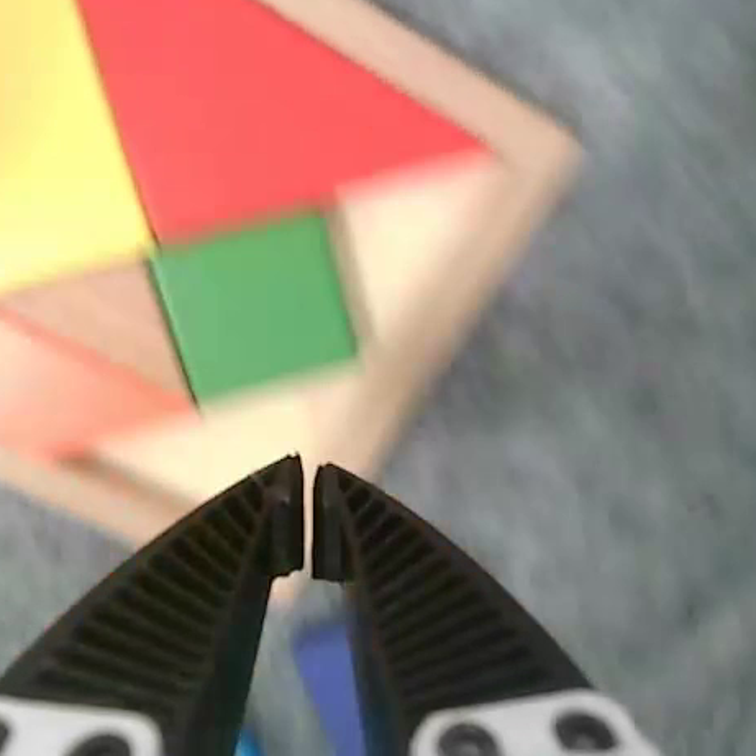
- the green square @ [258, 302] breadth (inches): 1.4
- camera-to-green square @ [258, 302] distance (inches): 6.0
